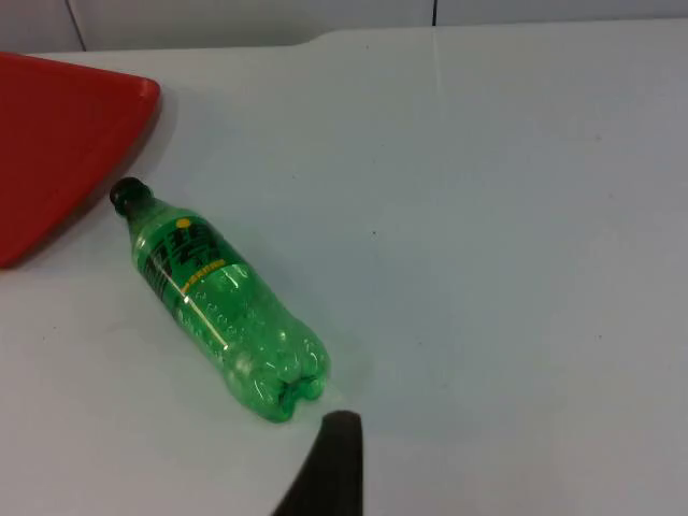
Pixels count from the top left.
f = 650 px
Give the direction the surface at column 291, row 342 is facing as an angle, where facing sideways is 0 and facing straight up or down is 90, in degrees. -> 73°.
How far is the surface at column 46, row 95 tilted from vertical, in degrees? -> 88°.
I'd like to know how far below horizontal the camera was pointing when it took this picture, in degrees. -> 49°.
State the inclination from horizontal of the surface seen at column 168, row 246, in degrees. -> 16°.
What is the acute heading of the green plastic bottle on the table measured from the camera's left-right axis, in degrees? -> 48°.
